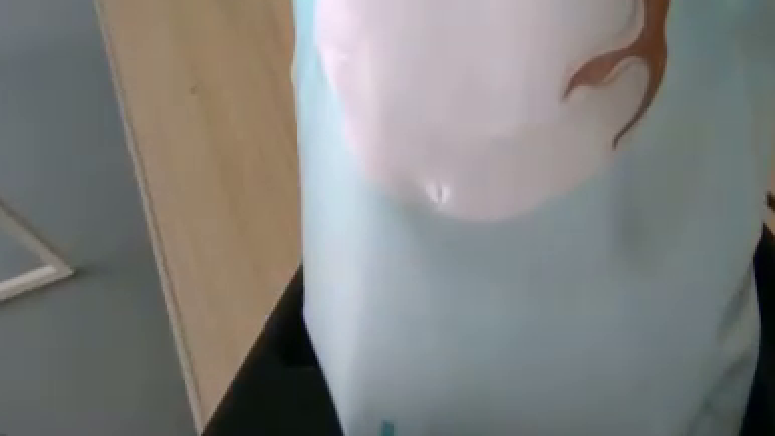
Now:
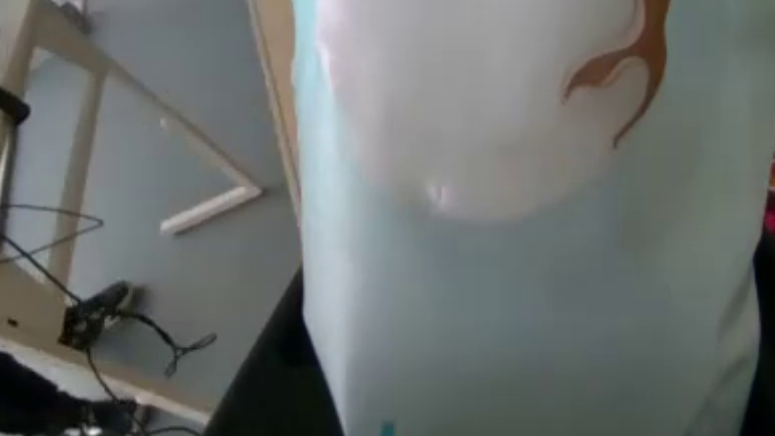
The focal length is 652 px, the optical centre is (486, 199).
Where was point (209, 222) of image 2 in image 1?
[7, 304]
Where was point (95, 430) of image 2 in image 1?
out of view
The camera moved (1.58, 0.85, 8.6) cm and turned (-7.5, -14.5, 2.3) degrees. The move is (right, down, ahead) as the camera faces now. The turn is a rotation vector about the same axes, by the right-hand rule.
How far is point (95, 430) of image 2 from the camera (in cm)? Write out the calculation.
Same point in image 1: out of view, so can't triangulate
Estimated depth ≈ 145.1 cm
